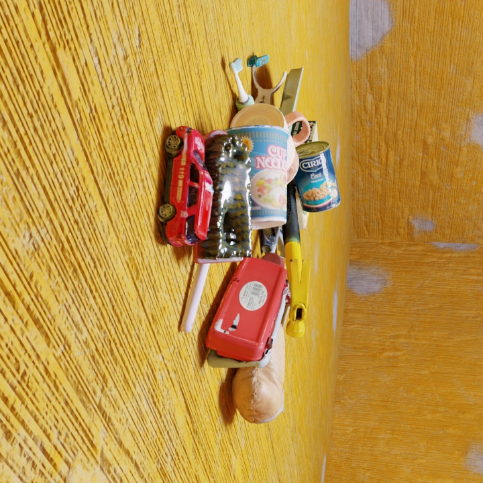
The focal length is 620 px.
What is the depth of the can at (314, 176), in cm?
110.2
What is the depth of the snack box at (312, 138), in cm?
126.6
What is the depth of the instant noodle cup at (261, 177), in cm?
73.6
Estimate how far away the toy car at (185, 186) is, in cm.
61.5
